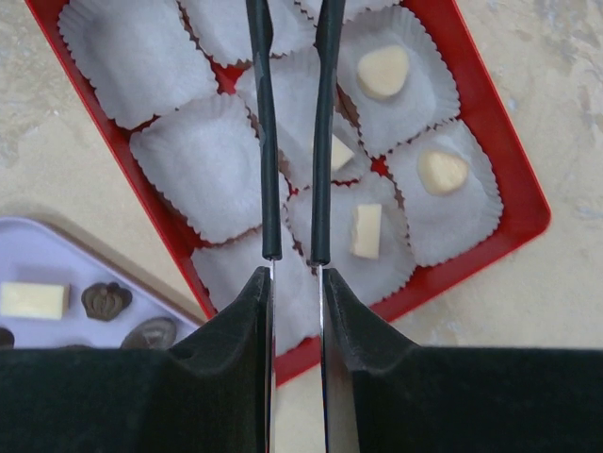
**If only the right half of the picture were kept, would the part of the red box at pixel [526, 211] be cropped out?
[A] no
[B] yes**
[A]

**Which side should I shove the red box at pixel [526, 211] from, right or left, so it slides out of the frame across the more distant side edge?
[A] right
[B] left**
[A]

